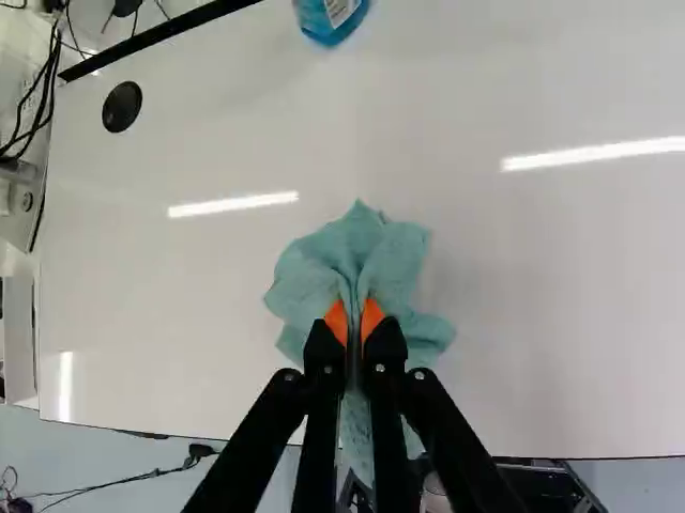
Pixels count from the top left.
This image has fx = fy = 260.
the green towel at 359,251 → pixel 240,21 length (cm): 39.4
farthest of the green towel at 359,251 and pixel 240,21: pixel 240,21
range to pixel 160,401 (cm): 32.2
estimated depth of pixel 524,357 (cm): 23.5
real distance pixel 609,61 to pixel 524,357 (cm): 30.2
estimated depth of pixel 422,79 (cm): 28.1
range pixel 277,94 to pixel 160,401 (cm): 42.0
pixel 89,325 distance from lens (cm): 36.1
